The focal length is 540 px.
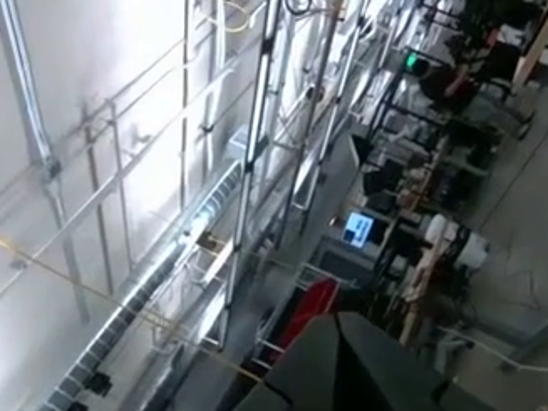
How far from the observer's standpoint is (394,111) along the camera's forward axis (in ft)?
18.105

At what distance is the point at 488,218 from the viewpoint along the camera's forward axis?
5.651 m

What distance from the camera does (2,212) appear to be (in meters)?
3.304

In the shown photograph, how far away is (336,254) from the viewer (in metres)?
5.295

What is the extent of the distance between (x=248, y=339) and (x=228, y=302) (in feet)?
1.420

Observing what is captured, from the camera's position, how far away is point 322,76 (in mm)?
5418

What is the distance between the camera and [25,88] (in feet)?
10.032

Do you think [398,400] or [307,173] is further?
[307,173]

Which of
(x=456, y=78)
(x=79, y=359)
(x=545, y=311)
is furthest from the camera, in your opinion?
(x=456, y=78)

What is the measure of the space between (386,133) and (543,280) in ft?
7.842

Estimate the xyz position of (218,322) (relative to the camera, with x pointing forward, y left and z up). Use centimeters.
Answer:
(539.2, 55.5, -118.2)

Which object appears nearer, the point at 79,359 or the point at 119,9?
the point at 119,9

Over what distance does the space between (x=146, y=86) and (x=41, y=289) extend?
1.683m

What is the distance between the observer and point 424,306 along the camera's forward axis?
10.115 ft

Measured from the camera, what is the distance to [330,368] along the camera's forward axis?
0.077 meters

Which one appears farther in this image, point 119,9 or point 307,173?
point 307,173

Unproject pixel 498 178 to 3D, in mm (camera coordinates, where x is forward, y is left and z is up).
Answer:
(5602, -2324, 272)

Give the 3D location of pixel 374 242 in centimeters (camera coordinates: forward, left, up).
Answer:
(524.2, -97.5, -36.3)

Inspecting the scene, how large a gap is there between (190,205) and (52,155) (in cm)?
217.1

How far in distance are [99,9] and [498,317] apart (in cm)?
356.0

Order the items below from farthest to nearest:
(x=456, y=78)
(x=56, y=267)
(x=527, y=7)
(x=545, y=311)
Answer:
(x=456, y=78) → (x=56, y=267) → (x=545, y=311) → (x=527, y=7)

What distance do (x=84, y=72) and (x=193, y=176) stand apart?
2.068m

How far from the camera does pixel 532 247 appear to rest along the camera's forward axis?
4.225 meters
